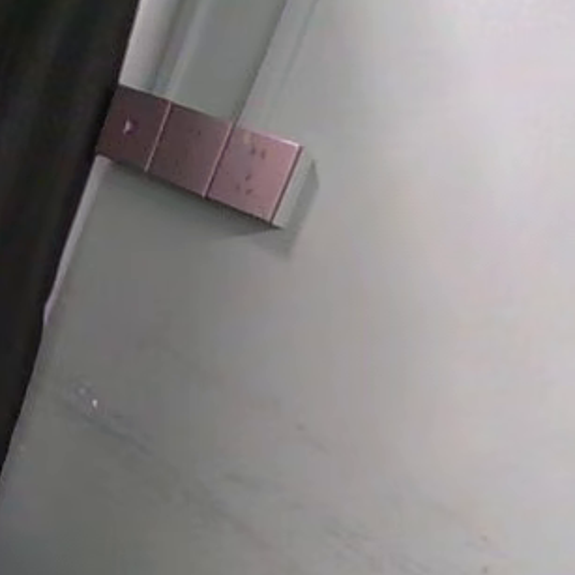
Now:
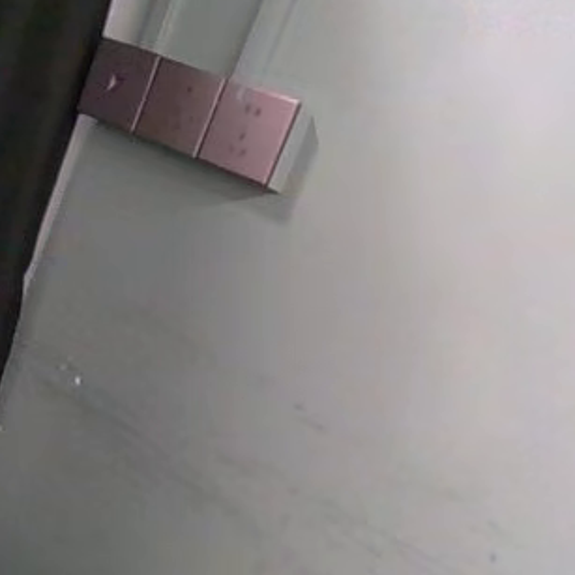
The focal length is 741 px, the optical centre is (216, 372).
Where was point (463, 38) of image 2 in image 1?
[451, 87]
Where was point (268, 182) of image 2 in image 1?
[272, 219]
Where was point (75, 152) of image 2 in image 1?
[93, 191]
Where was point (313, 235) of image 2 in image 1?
[314, 267]
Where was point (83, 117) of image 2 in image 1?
[100, 157]
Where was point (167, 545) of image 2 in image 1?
[179, 558]
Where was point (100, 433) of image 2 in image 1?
[116, 452]
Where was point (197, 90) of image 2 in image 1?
[206, 134]
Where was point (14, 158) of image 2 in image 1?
[36, 195]
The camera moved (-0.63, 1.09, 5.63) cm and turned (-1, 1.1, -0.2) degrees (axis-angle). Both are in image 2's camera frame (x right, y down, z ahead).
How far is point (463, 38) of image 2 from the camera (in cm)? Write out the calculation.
Same point in image 1: (451, 87)
Lens distortion: small
Without the rotation = (451, 87) rotated by (1, -1.1, 0.2) degrees = (438, 75)
Disparity in y = 75 - 38 = 37 px
Pixels from centre = 75 - 372 = -297 px
Depth = (focal length * move down - pixels from centre * move ahead) / disparity = (741 * 1.09 - (-297) * 5.63) / 37 = (807.69 - (-1672.11)) / 37 = 2479.8 / 37 = 67.0 cm
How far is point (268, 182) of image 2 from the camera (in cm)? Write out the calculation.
Same point in image 1: (272, 219)
Lens distortion: small
Without the rotation = (272, 219) rotated by (1, -1.1, 0.2) degrees = (258, 206)
Disparity in y = 206 - 182 = 24 px
Pixels from centre = 206 - 372 = -166 px
Depth = (focal length * move down - pixels from centre * move ahead) / disparity = (741 * 1.09 - (-166) * 5.63) / 24 = (807.69 - (-934.58)) / 24 = 1742.27 / 24 = 72.6 cm
